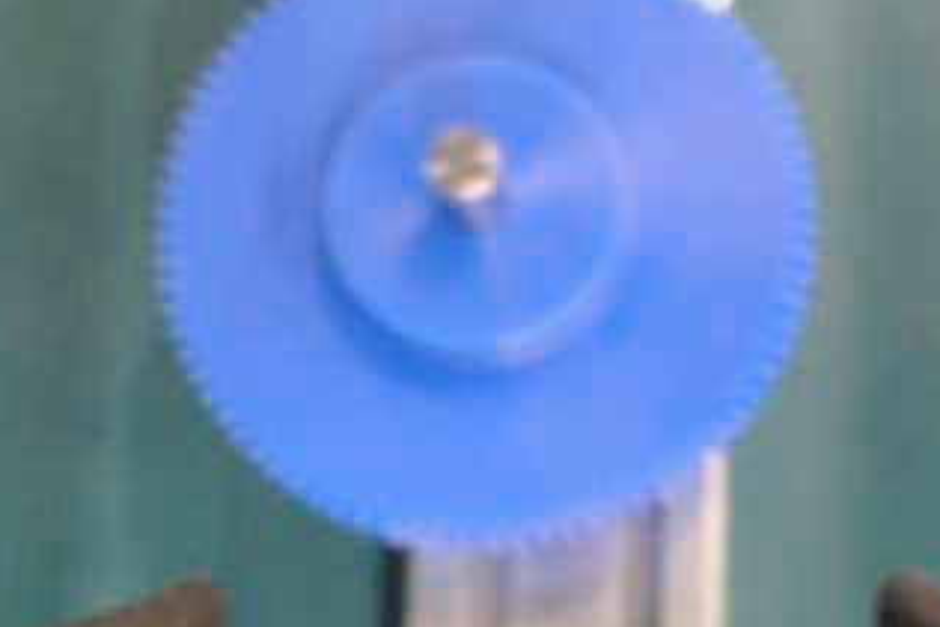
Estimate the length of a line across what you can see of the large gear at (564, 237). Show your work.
Physical size ≈ 12.2 cm
Edges: (159, 237), (810, 237)
Size in pixels = 810 − 159 = 651 px
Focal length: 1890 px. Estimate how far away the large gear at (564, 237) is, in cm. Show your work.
Distance = focal length × physical size / size in pixels = 1890 × 12.2 / 651 = 35.4 cm
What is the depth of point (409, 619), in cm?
36.3
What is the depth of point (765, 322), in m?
0.347
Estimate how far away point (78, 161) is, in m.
0.416
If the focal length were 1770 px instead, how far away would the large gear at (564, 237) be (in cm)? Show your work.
Distance = focal length × physical size / size in pixels = 1770 × 12.2 / 651 = 33.2 cm
